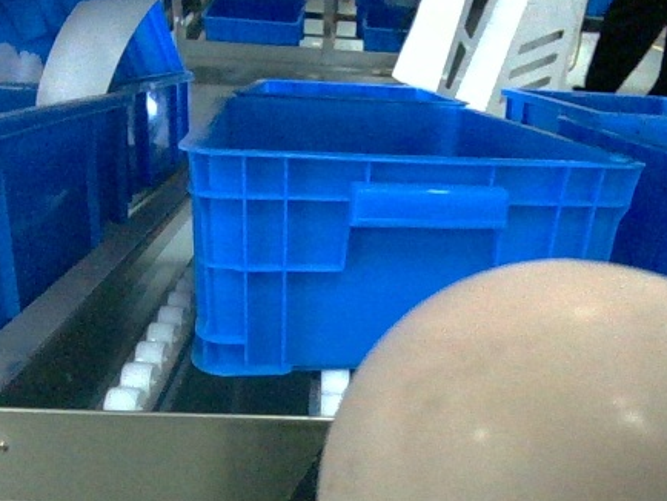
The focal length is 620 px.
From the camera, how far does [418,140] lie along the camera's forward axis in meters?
0.856

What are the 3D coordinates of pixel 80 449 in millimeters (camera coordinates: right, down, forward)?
(-154, 122, 374)

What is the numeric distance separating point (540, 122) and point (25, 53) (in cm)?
75.0

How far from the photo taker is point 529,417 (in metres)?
0.066

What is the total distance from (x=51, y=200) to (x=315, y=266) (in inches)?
10.52

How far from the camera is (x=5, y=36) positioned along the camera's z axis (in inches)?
33.65

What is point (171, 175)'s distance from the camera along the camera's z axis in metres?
0.946

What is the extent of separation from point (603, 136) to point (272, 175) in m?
0.428

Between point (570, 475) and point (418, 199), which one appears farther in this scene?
point (418, 199)

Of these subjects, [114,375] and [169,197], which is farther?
[169,197]

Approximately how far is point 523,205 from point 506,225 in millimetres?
18

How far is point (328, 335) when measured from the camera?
17.46 inches

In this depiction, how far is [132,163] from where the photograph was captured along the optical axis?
31.54 inches

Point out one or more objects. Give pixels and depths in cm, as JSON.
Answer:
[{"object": "cream-beige tray", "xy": [572, 455], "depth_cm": 6.2}]

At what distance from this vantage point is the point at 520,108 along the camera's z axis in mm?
1111

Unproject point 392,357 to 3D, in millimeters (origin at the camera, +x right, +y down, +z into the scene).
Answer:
(8, 14, 82)

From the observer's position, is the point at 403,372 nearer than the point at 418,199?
Yes

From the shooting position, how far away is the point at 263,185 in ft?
1.292
